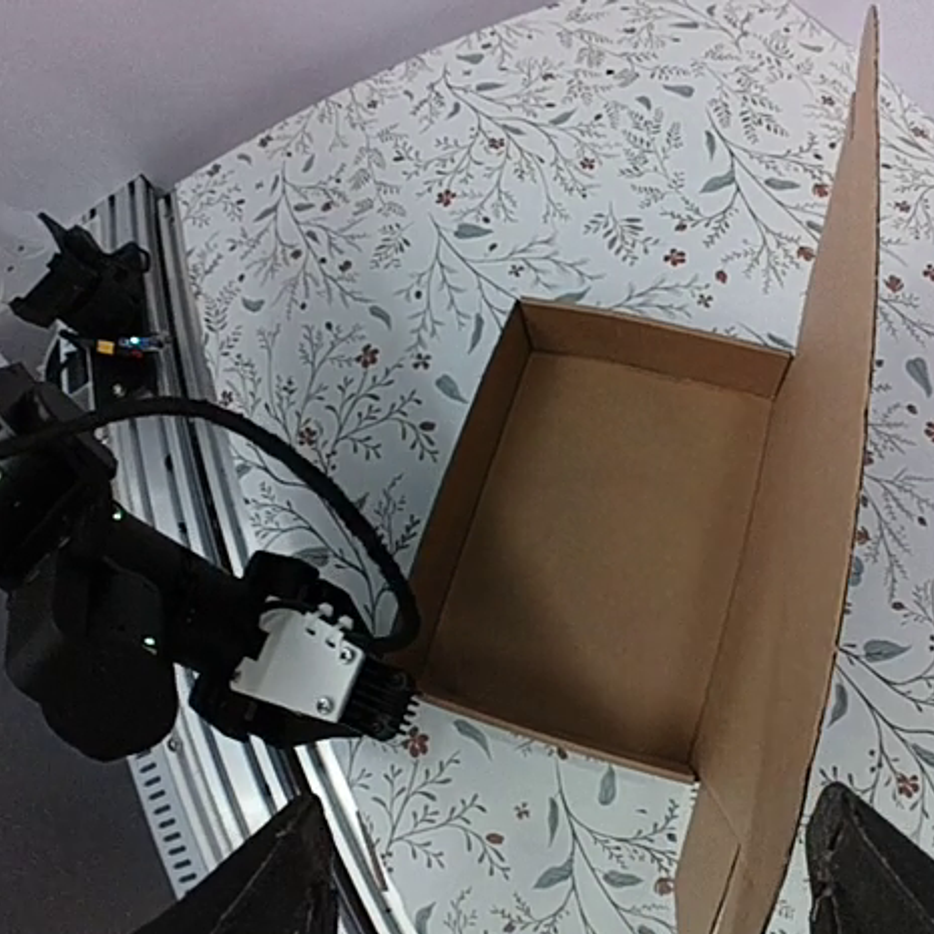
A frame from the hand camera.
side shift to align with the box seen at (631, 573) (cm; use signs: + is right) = +4.5
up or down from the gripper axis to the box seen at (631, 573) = down
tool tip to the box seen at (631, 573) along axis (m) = 0.306
